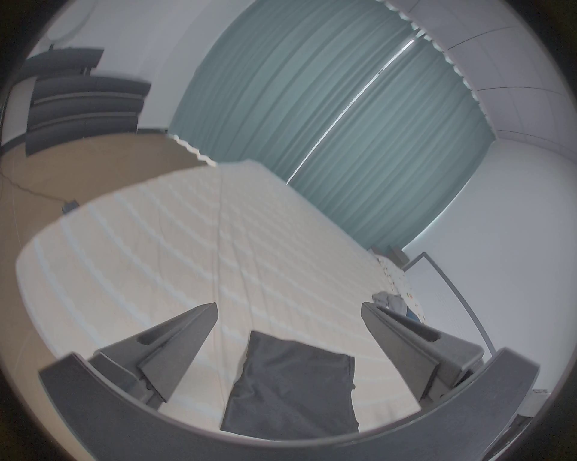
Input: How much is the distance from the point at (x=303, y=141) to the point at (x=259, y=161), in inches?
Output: Roughly 19.4in.
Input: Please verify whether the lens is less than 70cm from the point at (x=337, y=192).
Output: No.
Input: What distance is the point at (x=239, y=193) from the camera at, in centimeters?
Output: Roughly 67.0cm.
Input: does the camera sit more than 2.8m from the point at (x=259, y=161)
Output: No.
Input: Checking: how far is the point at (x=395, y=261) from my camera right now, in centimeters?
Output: Roughly 169.7cm.
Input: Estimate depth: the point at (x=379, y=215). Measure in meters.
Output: Roughly 1.640m.
